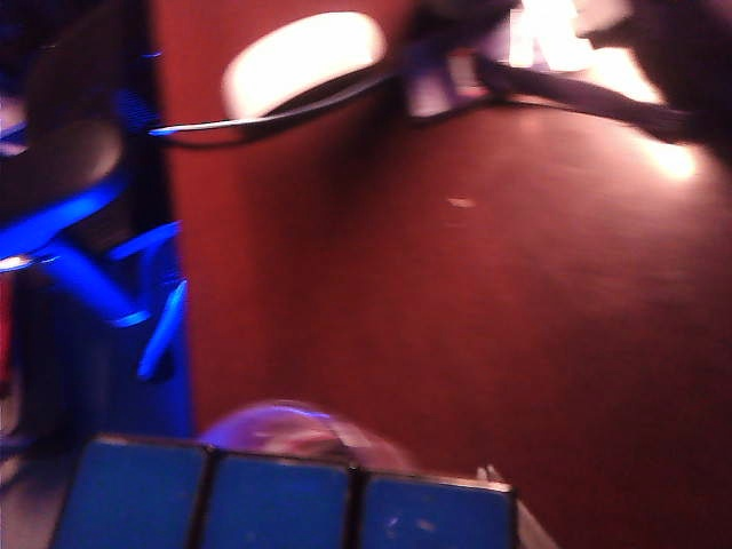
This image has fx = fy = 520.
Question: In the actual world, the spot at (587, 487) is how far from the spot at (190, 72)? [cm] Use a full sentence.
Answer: The estimated distance from the spot at (190, 72) to the spot at (587, 487) is 39.6 cm.

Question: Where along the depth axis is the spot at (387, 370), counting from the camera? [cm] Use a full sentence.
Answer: Looking through the camera, the spot at (387, 370) is about 27.9 cm away.

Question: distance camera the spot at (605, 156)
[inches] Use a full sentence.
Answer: The distance from the camera to the spot at (605, 156) is 11.2 in.

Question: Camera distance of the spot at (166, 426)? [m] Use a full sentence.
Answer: Measured from the camera, the spot at (166, 426) is 1.206 m away.

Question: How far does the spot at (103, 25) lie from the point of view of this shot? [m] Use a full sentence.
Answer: The distance between the lens and the spot at (103, 25) is 0.996 m.

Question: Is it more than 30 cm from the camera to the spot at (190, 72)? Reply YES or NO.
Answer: YES

